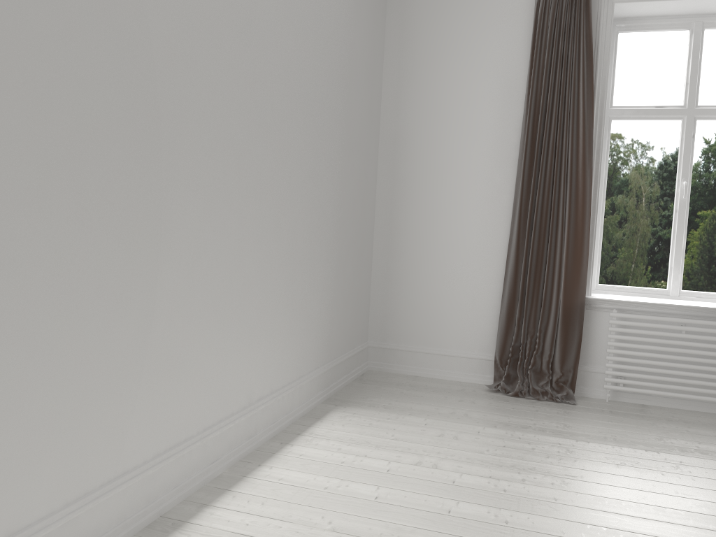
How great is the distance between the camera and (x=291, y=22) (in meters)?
2.97

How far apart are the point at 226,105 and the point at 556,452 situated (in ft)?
7.36

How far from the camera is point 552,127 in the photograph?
408 centimetres

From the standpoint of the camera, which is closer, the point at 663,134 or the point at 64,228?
the point at 64,228

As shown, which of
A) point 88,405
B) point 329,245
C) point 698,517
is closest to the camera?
point 88,405

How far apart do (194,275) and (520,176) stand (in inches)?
103

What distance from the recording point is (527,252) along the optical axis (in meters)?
4.14

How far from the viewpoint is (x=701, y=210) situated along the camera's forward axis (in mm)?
4250

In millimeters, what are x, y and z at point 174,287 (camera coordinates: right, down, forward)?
(-652, 68, 2202)

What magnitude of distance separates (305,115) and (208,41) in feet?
3.16

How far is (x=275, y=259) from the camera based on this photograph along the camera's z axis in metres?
2.99

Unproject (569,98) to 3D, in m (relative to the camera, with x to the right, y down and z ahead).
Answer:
(1.37, -1.10, 4.02)

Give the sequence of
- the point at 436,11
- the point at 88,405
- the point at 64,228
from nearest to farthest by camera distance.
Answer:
1. the point at 64,228
2. the point at 88,405
3. the point at 436,11

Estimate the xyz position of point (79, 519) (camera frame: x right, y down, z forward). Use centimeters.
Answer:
(-81, 73, 181)

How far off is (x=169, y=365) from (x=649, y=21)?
155 inches

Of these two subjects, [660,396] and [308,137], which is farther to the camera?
[660,396]

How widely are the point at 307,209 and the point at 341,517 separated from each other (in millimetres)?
1644

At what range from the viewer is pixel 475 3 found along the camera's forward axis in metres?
4.30

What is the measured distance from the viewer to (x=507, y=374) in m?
4.18

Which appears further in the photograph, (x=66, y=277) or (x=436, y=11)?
(x=436, y=11)

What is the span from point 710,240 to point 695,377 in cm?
96

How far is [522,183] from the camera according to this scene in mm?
4131

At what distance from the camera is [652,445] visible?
3250 mm
